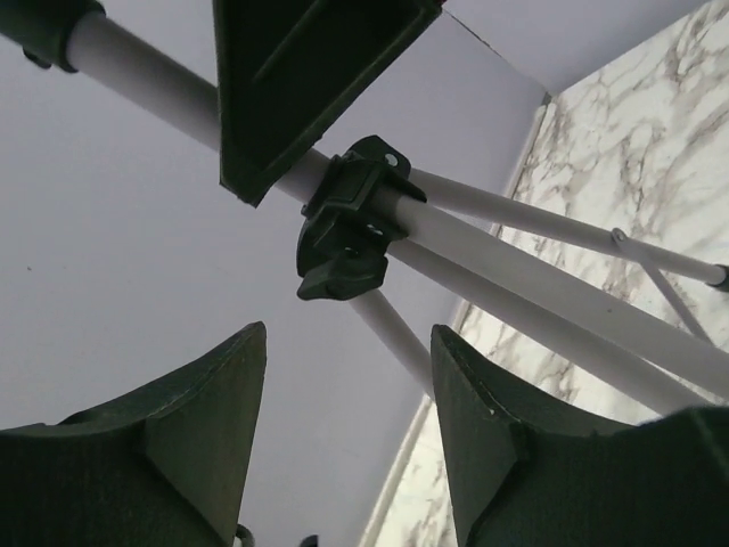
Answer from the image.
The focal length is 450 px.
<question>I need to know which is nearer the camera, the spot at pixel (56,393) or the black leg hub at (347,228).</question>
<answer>The black leg hub at (347,228)</answer>
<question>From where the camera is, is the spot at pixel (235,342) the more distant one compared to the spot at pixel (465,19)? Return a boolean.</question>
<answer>False</answer>
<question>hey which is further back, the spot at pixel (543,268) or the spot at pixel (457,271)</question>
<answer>The spot at pixel (457,271)</answer>
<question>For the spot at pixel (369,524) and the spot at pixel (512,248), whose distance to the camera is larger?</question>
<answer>The spot at pixel (369,524)</answer>
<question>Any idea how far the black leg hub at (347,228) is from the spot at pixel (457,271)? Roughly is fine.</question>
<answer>Approx. 0.04 meters</answer>
